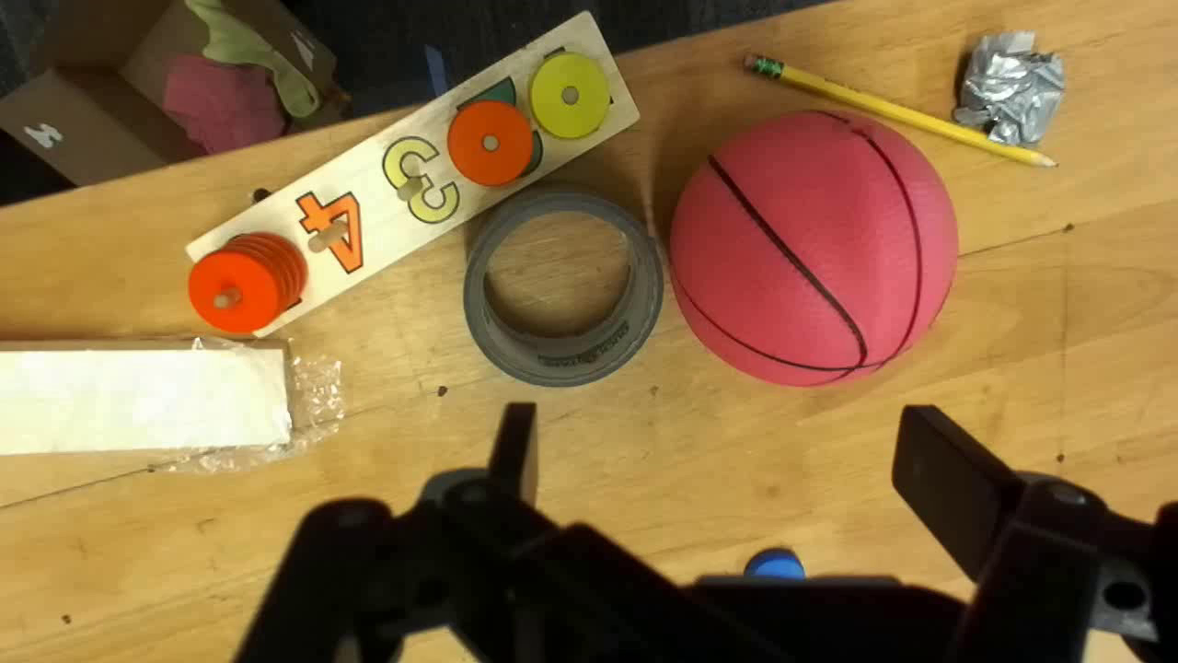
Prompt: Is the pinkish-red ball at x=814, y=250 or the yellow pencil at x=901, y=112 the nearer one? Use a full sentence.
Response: The nearer to the camera, of the pinkish-red ball at x=814, y=250 and the yellow pencil at x=901, y=112, is the pinkish-red ball.

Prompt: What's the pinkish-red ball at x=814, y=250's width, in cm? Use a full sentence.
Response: The physical width of the pinkish-red ball at x=814, y=250 comes out to 11.2 cm.

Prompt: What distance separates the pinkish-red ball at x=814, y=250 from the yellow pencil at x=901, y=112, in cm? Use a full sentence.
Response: The distance separating the pinkish-red ball at x=814, y=250 and the yellow pencil at x=901, y=112 is roughly 14.3 cm.

